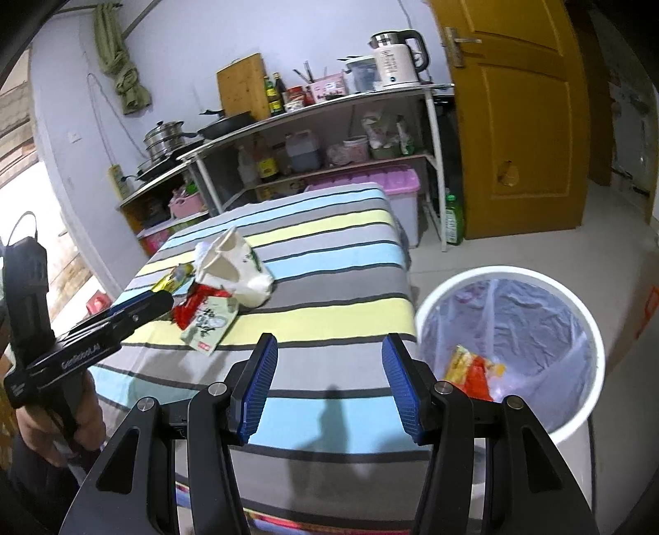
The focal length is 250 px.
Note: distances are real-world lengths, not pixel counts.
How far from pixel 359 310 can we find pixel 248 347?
0.382 ft

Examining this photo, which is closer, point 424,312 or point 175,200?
point 424,312

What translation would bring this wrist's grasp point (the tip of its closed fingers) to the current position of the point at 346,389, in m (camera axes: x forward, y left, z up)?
(0.051, -0.013, -0.049)

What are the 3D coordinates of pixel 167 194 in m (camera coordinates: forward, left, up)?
(1.220, 0.946, 0.484)

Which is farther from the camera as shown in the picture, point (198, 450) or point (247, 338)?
point (247, 338)

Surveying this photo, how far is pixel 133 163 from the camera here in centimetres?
118.1

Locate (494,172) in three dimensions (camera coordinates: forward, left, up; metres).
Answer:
(0.851, -0.717, 0.449)

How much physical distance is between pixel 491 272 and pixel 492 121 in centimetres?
87.6

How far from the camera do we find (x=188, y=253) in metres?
0.484

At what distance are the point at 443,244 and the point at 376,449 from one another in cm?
107.0

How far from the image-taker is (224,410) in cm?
6.9

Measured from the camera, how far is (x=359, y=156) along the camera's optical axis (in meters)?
1.122

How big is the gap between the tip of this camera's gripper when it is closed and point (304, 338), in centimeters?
10.8

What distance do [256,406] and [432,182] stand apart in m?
1.357

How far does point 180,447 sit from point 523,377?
469 mm

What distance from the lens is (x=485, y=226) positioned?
1.011m

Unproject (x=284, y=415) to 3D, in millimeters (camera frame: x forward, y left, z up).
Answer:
(173, 33, -107)

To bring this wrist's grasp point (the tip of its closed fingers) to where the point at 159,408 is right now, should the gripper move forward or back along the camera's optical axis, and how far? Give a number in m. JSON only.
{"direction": "back", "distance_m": 0.066}

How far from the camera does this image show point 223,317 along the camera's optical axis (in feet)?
0.911

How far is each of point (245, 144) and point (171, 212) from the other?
54.2 centimetres

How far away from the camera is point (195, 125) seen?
1.233 metres

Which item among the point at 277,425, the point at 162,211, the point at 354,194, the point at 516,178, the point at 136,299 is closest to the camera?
the point at 277,425

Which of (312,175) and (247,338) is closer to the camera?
(247,338)

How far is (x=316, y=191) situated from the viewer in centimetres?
52.9

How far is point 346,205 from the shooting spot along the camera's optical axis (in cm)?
44.7

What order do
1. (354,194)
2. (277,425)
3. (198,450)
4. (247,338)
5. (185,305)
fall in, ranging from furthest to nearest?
(354,194) > (185,305) > (247,338) > (277,425) > (198,450)

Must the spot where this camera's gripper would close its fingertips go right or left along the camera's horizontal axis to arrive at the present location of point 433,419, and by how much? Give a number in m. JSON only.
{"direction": "right", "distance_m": 0.032}
